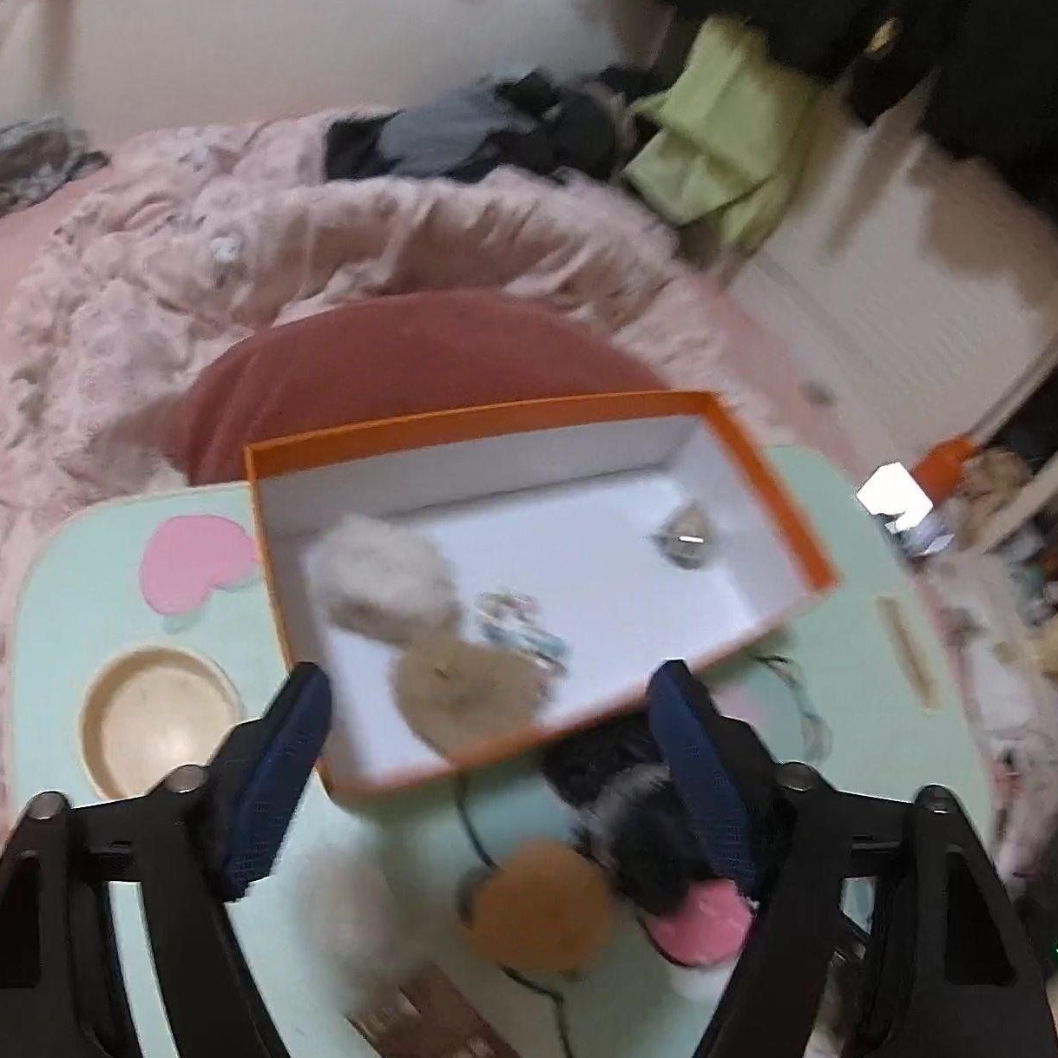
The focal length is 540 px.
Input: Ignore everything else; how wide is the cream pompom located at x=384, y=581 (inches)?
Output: 1.9 in
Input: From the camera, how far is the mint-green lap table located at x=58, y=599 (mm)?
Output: 195 mm
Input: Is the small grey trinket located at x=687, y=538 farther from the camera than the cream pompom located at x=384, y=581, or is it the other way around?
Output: The small grey trinket
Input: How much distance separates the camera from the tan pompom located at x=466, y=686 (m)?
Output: 0.195 m
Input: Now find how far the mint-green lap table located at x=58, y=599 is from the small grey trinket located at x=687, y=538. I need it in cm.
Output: 32.2 cm
